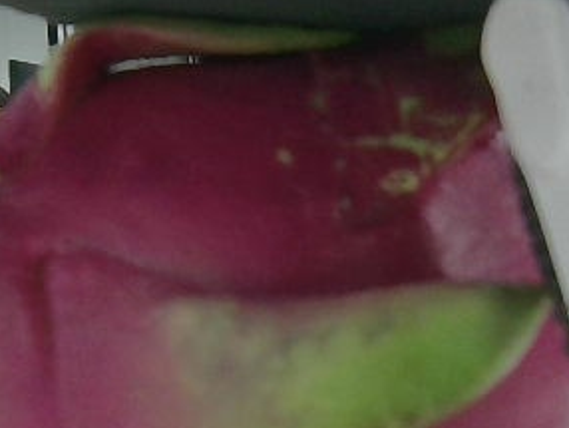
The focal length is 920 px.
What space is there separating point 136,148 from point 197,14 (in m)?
0.017

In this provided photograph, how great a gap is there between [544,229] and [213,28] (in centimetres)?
4.1

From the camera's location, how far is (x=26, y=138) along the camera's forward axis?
106mm

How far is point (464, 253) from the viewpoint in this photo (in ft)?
0.323

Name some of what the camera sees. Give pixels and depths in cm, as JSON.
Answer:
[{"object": "fruit", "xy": [235, 345], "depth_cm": 10.0}]

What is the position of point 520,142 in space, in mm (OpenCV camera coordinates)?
(19, -6, 76)

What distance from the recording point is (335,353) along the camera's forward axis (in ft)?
0.318

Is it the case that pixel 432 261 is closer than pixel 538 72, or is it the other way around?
pixel 538 72

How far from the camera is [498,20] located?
79 millimetres

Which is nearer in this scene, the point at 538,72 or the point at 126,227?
the point at 538,72

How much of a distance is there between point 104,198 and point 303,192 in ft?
0.074

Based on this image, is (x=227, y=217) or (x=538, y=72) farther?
(x=227, y=217)

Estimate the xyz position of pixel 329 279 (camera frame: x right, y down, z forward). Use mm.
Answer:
(5, 7, 100)

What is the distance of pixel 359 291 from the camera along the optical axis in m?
0.099

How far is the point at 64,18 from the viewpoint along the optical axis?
9.7 centimetres

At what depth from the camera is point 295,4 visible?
3.65 inches

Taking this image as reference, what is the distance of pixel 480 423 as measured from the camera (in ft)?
0.361
